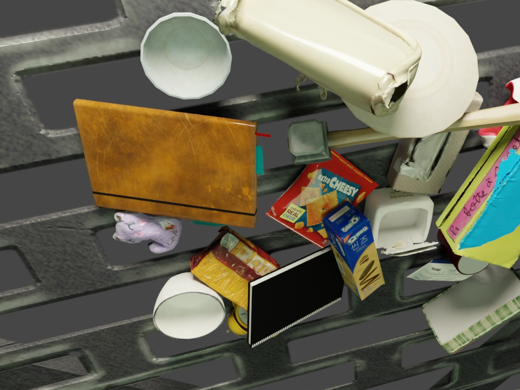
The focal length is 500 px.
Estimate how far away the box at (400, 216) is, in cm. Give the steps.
Endpoints: (363, 214), (432, 214)
Real size ~ 11.4 cm
Size in the image = 432 - 363 = 69 px
Distance = focal length * real size / size in the image = 500 * 11.4 / 69 = 82.6 cm
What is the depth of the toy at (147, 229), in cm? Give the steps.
Endpoints: (115, 226), (180, 236)
Real size ~ 10.1 cm
Size in the image = sqrt((180 - 115)**2 + (236 - 226)**2) = 66 px
Distance = focal length * real size / size in the image = 500 * 10.1 / 66 = 76.5 cm
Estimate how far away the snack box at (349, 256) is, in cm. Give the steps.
Endpoints: (339, 204), (370, 293)
Real size ~ 16.0 cm
Size in the image = sqrt((370 - 339)**2 + (293 - 204)**2) = 94 px
Distance = focal length * real size / size in the image = 500 * 16.0 / 94 = 85.1 cm
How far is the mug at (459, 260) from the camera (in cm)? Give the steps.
Endpoints: (437, 233), (486, 267)
Real size ~ 11.0 cm
Size in the image = sqrt((486 - 437)**2 + (267 - 233)**2) = 60 px
Distance = focal length * real size / size in the image = 500 * 11.0 / 60 = 91.7 cm
